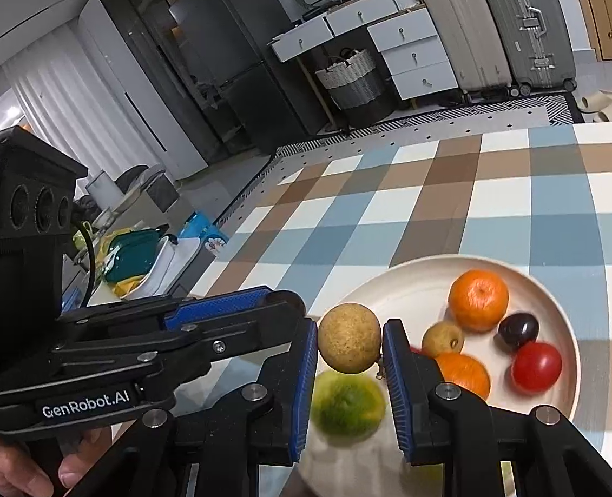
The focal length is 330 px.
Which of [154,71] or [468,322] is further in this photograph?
[154,71]

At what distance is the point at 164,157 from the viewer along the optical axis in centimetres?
364.2

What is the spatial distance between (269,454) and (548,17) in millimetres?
2032

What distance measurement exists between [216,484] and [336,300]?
0.298 meters

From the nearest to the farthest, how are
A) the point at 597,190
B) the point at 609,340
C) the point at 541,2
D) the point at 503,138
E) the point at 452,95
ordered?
the point at 609,340 → the point at 597,190 → the point at 503,138 → the point at 541,2 → the point at 452,95

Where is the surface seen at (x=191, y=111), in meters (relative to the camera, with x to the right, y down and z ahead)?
(-1.206, -1.387, 3.076)

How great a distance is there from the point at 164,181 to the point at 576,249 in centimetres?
220.0

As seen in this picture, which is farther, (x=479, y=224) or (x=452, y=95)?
(x=452, y=95)

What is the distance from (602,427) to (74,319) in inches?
12.32

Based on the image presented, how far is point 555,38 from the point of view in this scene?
1122mm

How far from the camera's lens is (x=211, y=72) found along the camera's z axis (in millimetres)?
2421

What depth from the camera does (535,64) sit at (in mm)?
1310

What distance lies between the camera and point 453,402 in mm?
66

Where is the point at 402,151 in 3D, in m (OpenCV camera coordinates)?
(0.155, -0.160, 0.511)

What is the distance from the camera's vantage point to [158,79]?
289.1cm

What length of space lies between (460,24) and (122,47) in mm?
3261

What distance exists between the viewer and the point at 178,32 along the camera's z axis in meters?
2.385

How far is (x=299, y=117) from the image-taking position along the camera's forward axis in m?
2.367

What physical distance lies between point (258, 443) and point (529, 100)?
6.607 ft

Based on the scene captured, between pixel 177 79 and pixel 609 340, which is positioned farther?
pixel 177 79

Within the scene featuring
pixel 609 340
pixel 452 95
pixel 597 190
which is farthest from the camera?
pixel 452 95

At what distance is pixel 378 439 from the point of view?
20.5cm

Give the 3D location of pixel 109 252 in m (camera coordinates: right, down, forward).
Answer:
(-0.655, 0.012, 0.964)
